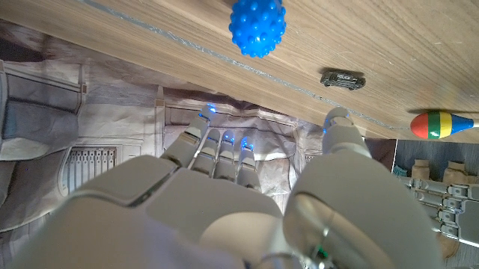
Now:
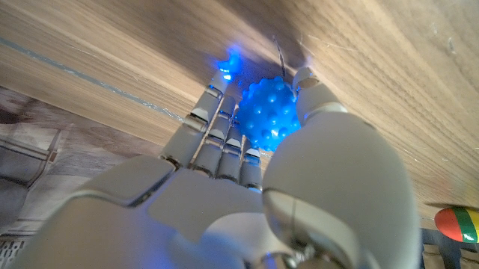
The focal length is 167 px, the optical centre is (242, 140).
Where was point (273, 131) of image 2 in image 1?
[256, 36]
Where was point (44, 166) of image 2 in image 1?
[81, 97]
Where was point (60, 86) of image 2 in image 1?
[71, 17]
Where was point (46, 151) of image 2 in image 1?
[77, 84]
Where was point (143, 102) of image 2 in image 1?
[149, 27]
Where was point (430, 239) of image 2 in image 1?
[424, 155]
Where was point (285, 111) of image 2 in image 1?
[264, 17]
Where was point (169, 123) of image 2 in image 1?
[174, 48]
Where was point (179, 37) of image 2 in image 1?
out of view
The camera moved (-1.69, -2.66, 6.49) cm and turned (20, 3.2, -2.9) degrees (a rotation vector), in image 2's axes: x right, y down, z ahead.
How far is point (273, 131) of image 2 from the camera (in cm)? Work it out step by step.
Same point in image 1: (256, 36)
Lens distortion: small, but non-square pixels can throw off triangulation
Estimated depth ≈ 12.9 cm
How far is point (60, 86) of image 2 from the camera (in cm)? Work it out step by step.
Same point in image 1: (71, 17)
Lens distortion: small, but non-square pixels can throw off triangulation
Estimated depth ≈ 29.8 cm
